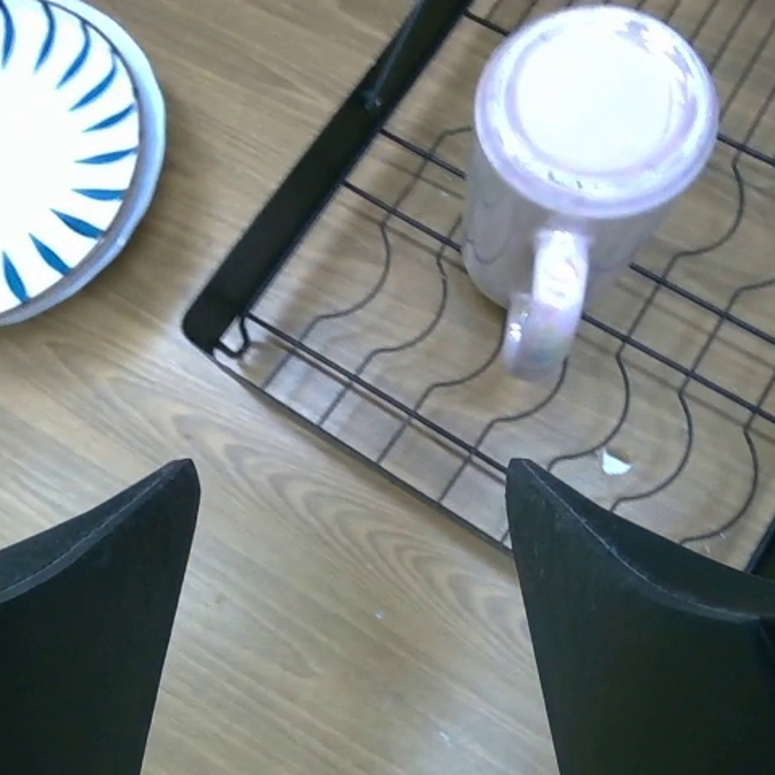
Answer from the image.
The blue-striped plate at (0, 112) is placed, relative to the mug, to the left in this shot.
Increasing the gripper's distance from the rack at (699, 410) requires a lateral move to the left.
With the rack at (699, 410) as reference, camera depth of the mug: closer.
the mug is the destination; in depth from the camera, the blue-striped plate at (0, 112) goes closer
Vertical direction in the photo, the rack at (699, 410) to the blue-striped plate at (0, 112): up.
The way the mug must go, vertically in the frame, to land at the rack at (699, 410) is down.
